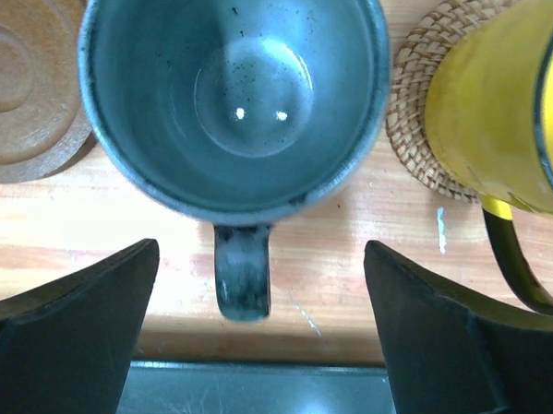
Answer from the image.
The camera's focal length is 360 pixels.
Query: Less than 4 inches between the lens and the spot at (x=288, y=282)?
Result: no
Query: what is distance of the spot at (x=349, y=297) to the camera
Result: about 8.0 inches
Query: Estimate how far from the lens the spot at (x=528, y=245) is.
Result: about 7.8 inches
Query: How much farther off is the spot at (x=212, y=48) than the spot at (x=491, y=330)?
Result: about 3.5 inches
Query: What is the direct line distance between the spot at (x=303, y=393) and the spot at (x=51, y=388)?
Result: about 6.6 inches
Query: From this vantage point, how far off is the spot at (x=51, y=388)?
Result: about 3.2 inches
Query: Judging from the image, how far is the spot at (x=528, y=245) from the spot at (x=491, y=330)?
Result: about 6.6 inches
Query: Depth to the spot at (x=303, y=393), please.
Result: about 8.5 inches
